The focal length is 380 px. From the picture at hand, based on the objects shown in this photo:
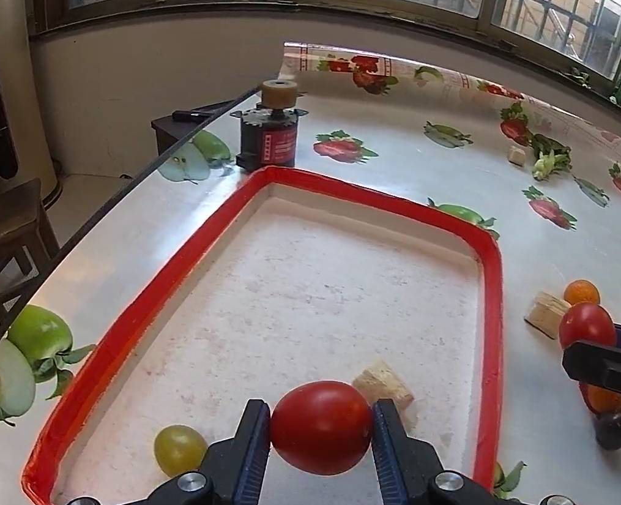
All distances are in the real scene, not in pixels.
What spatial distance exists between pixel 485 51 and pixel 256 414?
1.410 metres

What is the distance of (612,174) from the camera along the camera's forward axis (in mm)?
571

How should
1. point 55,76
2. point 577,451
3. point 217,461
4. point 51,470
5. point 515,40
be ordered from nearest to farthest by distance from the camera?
point 217,461 < point 51,470 < point 577,451 < point 515,40 < point 55,76

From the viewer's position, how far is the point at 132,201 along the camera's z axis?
0.289m

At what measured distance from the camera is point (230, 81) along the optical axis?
1.387 meters

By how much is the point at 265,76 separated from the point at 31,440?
4.719ft

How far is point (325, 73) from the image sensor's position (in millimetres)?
581

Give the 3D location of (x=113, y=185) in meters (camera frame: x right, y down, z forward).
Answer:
(-1.008, -0.376, 1.745)

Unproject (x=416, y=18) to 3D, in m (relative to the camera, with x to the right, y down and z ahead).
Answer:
(0.376, -0.879, 1.161)

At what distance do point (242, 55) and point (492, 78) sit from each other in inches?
36.33

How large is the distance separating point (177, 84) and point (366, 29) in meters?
0.785

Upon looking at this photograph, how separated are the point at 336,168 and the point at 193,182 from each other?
5.91 inches

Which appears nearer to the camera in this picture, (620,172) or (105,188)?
(620,172)

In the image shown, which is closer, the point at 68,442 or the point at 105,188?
the point at 68,442

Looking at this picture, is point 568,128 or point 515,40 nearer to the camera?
point 568,128

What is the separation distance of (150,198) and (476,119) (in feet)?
1.787

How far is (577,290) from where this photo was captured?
0.258 metres

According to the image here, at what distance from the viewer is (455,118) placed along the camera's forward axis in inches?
23.05

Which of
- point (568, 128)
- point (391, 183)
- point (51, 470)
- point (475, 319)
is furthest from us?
point (568, 128)

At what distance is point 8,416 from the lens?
150 millimetres

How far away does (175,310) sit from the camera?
0.757 ft

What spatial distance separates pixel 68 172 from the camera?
1813 mm

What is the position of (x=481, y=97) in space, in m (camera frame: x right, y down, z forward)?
(0.292, -0.283, 0.574)
